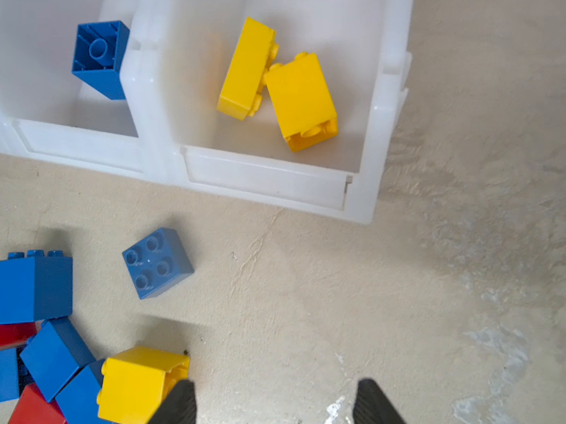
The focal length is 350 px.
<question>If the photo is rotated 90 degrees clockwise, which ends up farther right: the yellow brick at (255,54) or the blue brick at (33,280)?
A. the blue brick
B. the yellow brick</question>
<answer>B</answer>
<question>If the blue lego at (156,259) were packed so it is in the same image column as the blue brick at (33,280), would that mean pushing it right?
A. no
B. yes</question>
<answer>A</answer>
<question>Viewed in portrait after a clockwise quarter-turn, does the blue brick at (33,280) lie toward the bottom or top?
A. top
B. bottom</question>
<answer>A</answer>
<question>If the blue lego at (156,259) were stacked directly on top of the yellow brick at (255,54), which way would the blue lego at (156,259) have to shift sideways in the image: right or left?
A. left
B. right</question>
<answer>B</answer>
